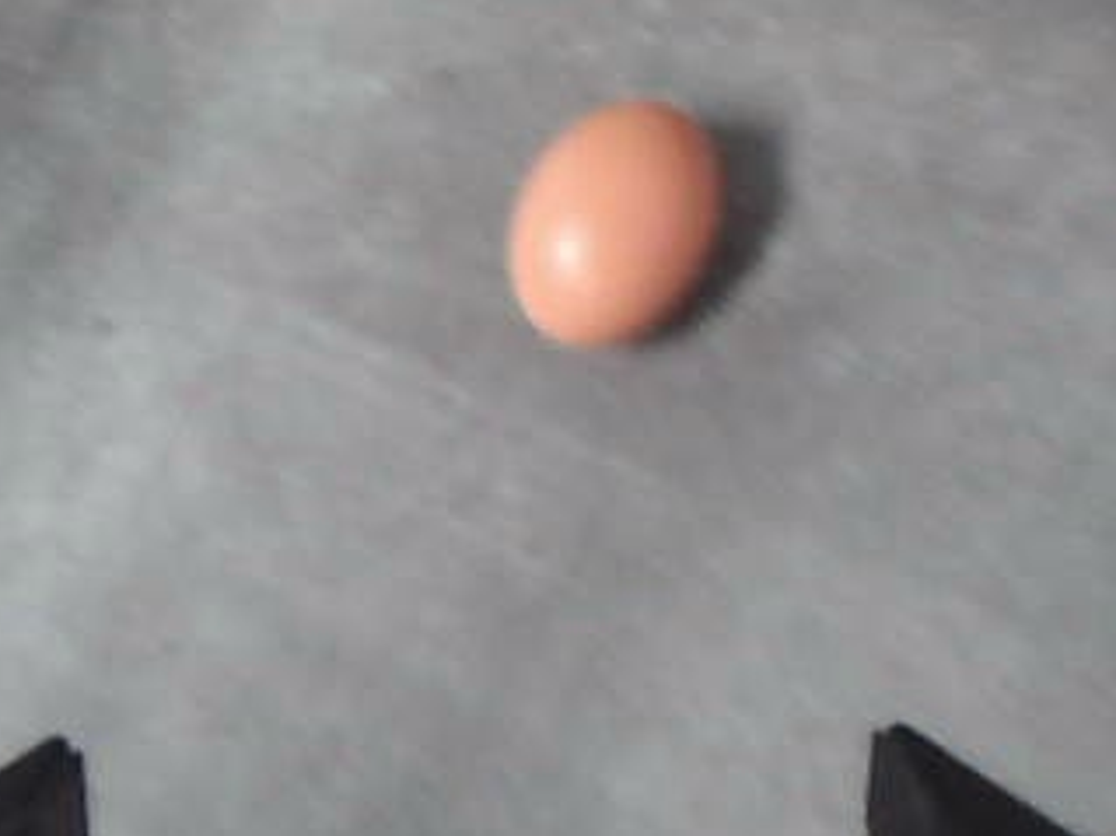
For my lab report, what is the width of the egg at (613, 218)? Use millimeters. That'd be about 46 millimeters.
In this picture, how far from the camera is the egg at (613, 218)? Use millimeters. Its depth is about 344 millimeters.
